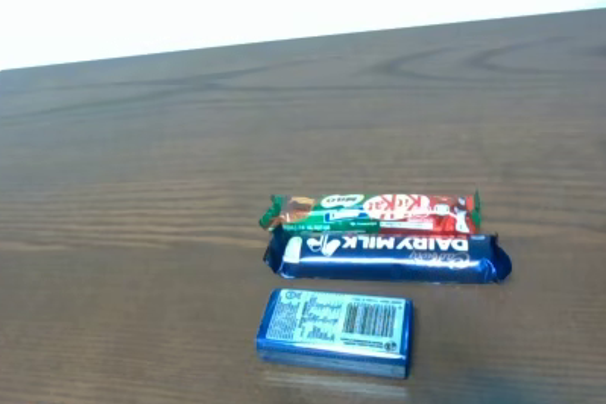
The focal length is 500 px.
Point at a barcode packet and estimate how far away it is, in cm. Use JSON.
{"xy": [328, 330], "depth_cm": 25.0}
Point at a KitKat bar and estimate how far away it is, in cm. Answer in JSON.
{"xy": [386, 214], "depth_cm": 30.9}
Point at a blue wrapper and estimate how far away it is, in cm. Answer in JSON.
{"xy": [348, 255], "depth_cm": 29.4}
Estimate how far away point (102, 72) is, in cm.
60.0
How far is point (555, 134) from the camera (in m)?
0.372
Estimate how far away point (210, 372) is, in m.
0.270
